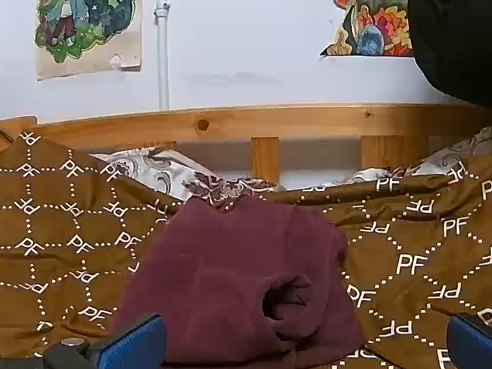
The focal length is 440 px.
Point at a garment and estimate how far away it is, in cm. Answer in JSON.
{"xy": [245, 286], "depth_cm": 37.1}
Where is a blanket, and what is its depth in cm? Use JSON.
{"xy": [29, 260], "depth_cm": 46.8}
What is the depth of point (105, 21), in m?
0.740
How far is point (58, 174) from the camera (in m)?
0.583
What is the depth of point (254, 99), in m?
0.784
